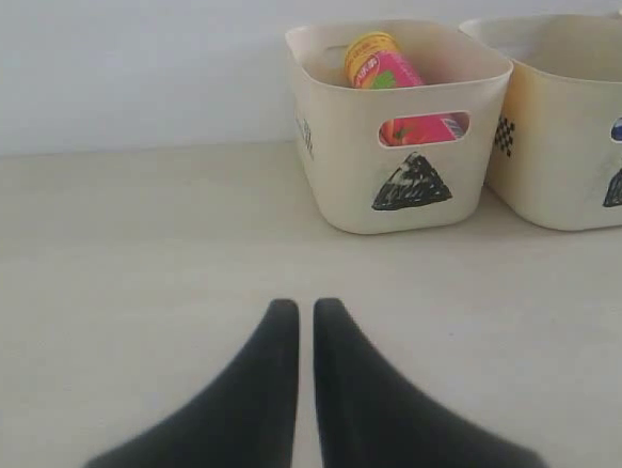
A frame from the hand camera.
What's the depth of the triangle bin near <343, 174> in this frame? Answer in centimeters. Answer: 46 centimeters
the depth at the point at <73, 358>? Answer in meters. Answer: 0.38 meters
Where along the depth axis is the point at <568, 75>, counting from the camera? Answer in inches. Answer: 25 inches
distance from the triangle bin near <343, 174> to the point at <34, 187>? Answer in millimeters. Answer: 366 millimeters
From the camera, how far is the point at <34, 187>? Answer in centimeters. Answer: 59 centimeters
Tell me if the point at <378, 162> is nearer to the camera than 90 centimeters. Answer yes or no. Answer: yes
